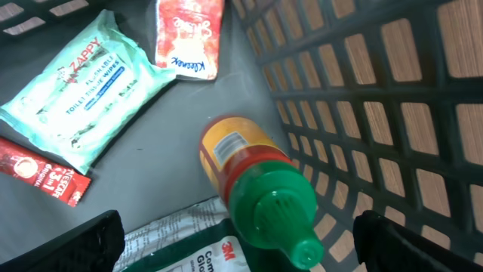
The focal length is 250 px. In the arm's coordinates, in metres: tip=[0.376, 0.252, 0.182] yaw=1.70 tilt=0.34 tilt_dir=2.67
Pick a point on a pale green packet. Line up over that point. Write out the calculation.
Pale green packet: at (74, 106)
Going straight down, the gripper lands at: (233, 205)
Error right in the picture ≈ -0.114 m
Error up in the picture ≈ 0.038 m
Picture right, in the arm's axes = (cos(yaw), sin(yaw)) = (cos(1.70), sin(1.70)) = (-0.129, 0.992)
Picture up, in the arm's axes = (-sin(yaw), cos(yaw)) = (-0.992, -0.129)
Move = error right × picture right + error up × picture up = -0.114 × (-0.129, 0.992) + 0.038 × (-0.992, -0.129) = (-0.023, -0.118) m
New position = tip + move = (0.376, 0.252) + (-0.023, -0.118) = (0.353, 0.134) m
Distance to move = √((-0.023)² + (-0.118)²) = 0.120 m
Lined up already (within 0.02 m)? 0.120 ≥ 0.02, so no
